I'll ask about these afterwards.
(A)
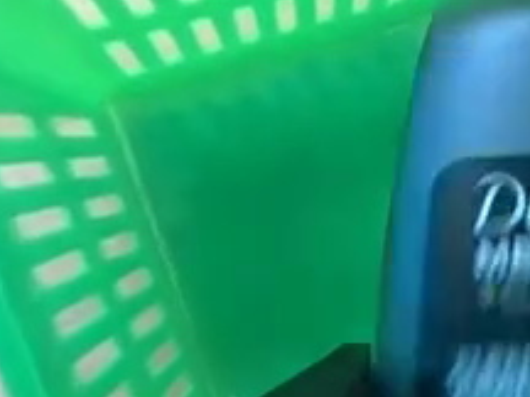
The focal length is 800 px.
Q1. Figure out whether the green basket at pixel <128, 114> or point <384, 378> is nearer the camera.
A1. Point <384, 378>

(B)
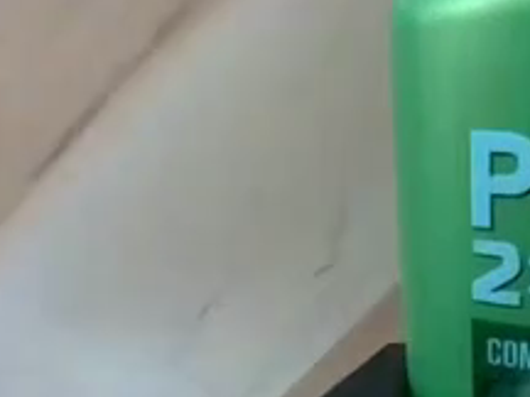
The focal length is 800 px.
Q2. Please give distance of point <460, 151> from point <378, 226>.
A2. About 45 mm

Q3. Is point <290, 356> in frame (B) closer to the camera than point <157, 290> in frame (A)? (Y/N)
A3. Y

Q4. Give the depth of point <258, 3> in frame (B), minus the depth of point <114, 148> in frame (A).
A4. -45 mm

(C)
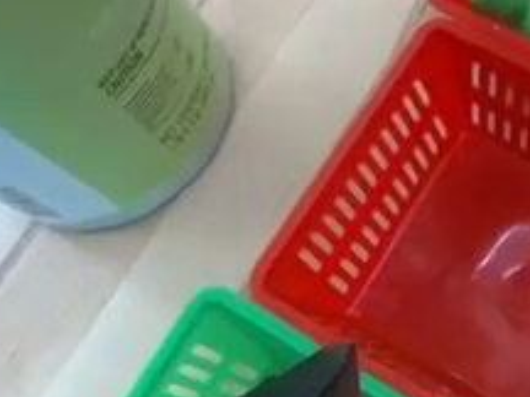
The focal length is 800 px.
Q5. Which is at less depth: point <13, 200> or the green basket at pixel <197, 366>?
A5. The green basket at pixel <197, 366>

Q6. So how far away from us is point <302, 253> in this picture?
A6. About 265 mm

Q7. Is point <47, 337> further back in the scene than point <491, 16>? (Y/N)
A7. Y

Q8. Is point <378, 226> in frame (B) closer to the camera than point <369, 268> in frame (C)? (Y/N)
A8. Y

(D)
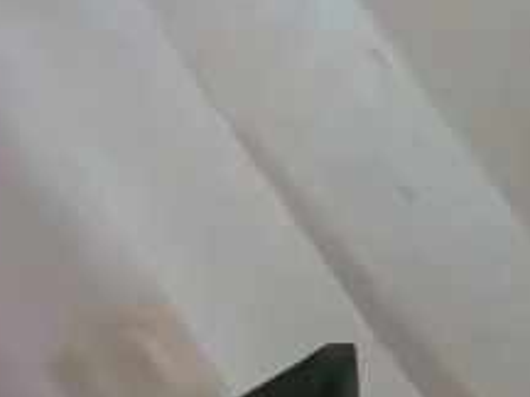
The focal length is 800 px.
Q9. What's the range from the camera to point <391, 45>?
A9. About 194 mm

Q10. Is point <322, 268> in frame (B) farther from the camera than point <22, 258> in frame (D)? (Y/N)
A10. N

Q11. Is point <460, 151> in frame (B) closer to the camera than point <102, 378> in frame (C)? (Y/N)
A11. Y

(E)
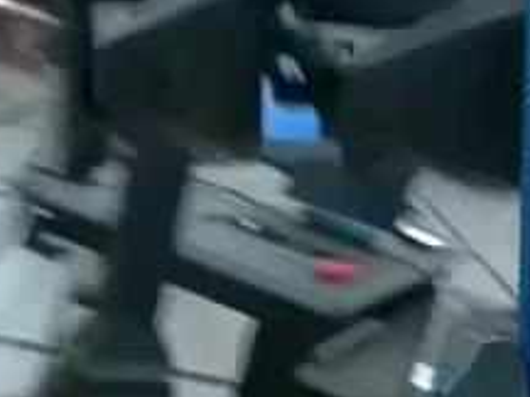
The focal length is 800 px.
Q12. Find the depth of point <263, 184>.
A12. About 1250 mm

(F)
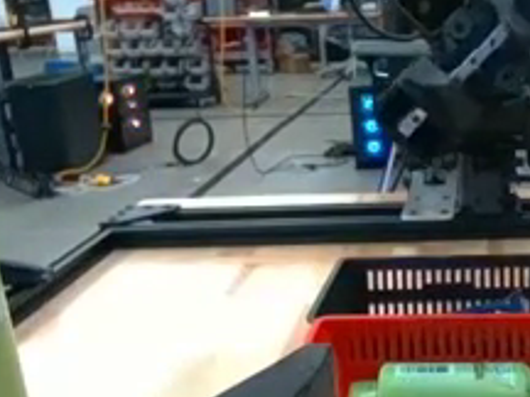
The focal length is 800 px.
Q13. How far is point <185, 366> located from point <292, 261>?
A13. About 165 mm

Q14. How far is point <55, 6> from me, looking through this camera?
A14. About 4276 mm

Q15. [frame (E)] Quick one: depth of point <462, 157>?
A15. About 158 mm

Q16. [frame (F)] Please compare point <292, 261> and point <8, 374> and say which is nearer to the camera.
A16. Point <8, 374>

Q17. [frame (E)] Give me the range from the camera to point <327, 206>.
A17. About 1163 mm

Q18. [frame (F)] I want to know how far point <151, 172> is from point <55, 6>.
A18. About 1206 mm

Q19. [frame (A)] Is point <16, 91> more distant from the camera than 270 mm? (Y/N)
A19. N

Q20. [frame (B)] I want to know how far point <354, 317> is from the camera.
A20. About 122 mm

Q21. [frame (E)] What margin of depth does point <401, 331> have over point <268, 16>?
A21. About 791 mm

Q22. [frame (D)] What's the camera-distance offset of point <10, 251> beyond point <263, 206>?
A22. About 36 mm

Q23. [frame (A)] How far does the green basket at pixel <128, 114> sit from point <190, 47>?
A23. About 21 mm

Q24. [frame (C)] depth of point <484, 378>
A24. About 272 mm

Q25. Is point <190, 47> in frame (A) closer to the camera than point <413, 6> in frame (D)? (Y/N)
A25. Y

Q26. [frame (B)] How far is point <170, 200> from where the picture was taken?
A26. About 121 mm

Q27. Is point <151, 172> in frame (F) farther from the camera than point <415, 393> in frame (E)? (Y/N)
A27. Y

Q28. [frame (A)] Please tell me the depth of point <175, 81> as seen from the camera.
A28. About 159 mm

